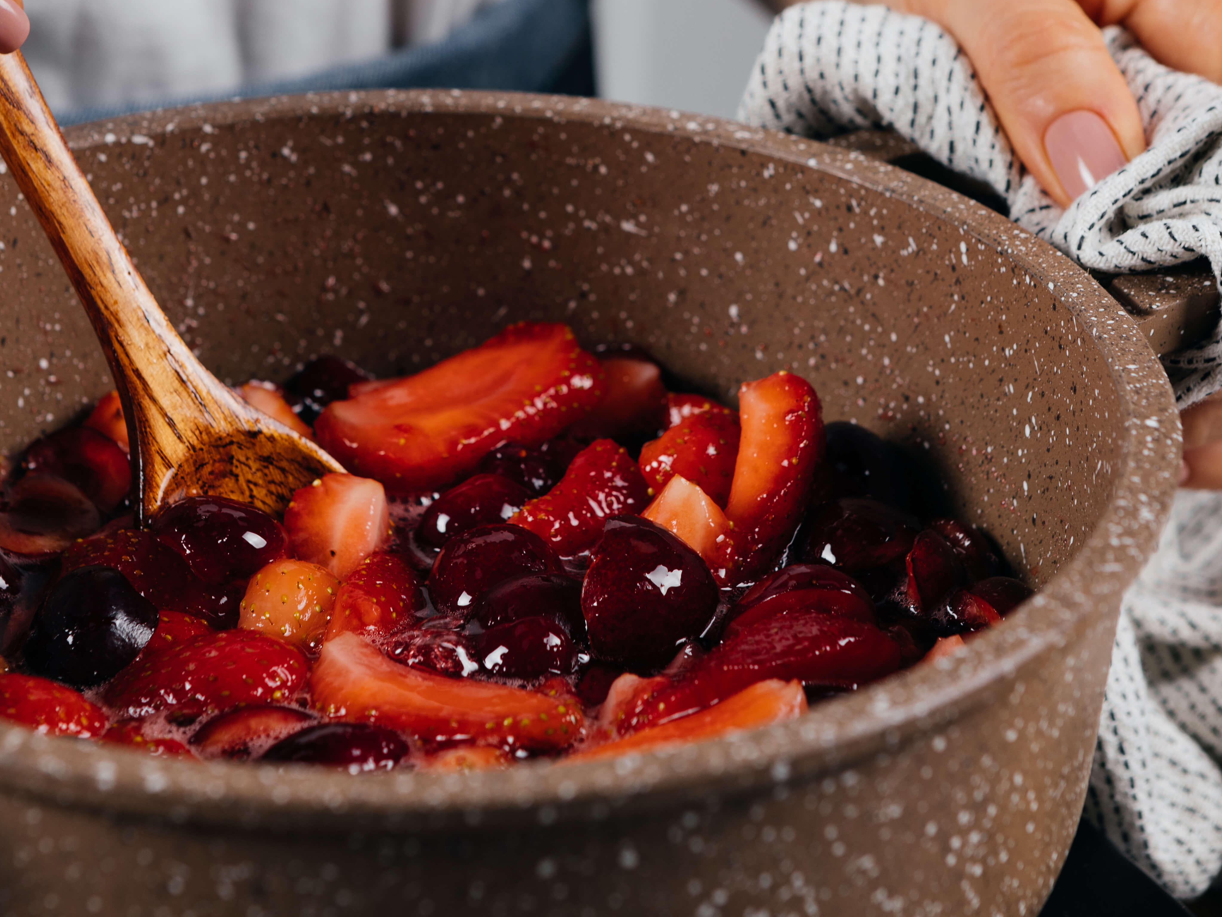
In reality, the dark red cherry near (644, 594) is 2.4 cm wide.
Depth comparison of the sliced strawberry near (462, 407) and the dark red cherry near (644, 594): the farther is the sliced strawberry.
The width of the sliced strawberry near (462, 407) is 2.0 cm.
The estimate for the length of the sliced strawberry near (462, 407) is 5.4 cm.
